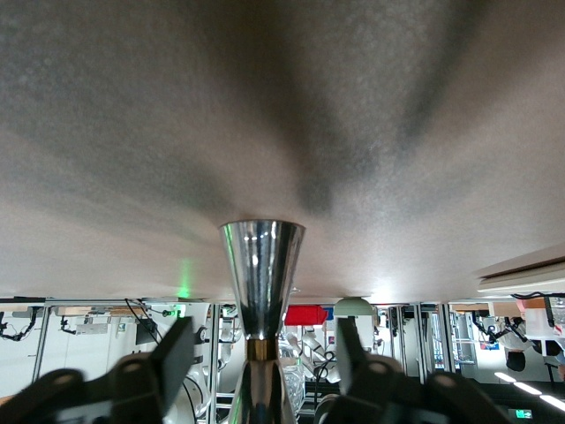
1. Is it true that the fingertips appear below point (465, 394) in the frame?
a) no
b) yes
a) no
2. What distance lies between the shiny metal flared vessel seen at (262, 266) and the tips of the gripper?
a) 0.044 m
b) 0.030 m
a) 0.044 m
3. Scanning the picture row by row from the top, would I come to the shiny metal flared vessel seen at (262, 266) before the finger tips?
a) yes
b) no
a) yes
